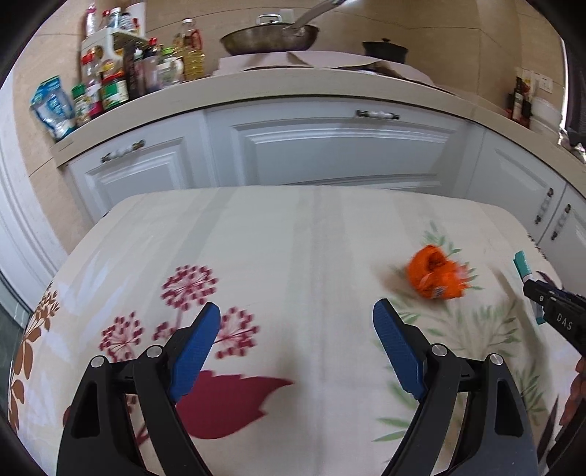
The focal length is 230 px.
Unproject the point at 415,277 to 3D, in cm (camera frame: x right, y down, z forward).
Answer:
(9.8, 2.6, 16.6)

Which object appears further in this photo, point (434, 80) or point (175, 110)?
point (434, 80)

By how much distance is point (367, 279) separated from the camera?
0.625 feet

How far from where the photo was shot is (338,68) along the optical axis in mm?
390

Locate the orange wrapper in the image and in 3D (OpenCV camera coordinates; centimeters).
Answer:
(435,276), at (11.1, 2.4, 15.3)

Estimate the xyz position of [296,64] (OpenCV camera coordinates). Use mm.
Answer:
(1, -448, 421)

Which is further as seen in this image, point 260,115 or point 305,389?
point 260,115

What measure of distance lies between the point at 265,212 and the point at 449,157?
27.10 inches

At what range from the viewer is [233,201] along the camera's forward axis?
11.61 inches

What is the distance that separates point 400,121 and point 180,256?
57.9 cm

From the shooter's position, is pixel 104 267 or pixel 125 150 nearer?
pixel 104 267

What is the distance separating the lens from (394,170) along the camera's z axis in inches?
22.73

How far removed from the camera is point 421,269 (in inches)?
6.37

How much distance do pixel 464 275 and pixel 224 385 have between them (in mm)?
209

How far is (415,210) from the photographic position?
0.271 m

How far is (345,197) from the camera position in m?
0.292

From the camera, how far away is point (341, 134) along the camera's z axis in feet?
1.570

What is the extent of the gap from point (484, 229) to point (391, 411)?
0.285 m
